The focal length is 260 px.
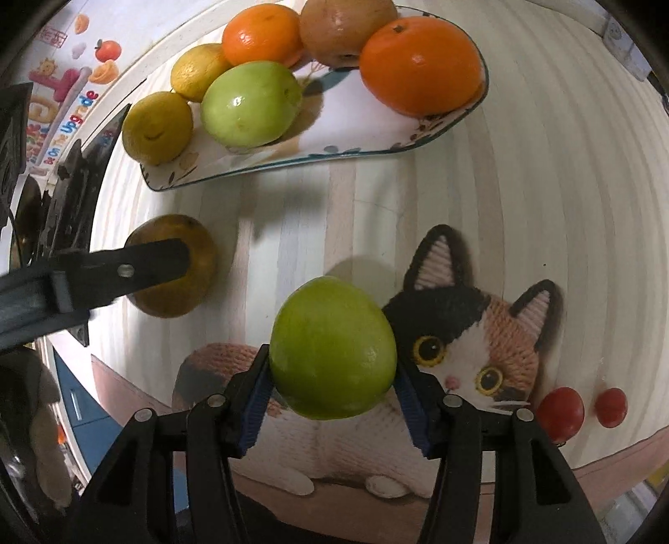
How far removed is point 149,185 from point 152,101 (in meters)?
0.069

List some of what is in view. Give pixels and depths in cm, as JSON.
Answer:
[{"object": "green apple", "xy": [251, 105], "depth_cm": 10.3}, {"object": "patterned plate", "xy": [368, 138], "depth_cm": 12.1}, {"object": "brown fruit", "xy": [197, 268], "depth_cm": 13.1}]

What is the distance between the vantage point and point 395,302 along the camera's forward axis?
12.8 centimetres

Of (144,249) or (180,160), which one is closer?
(144,249)

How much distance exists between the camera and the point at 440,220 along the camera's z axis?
122 millimetres

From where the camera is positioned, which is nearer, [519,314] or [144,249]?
[144,249]

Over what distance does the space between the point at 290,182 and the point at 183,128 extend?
10.2cm

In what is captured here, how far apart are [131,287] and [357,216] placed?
0.115 metres

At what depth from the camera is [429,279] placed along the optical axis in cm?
12.3

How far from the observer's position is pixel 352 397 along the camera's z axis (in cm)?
8.5

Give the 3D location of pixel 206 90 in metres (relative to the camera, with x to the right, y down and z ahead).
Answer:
(-0.098, -0.150, 0.139)

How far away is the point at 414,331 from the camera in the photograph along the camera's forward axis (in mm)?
125

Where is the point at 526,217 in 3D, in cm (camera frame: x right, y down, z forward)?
(10.4, -3.6, 10.7)

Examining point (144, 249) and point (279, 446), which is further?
point (279, 446)

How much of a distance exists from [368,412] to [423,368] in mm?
39

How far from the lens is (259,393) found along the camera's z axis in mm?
85

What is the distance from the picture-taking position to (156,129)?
12.6cm

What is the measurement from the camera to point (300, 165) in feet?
0.481
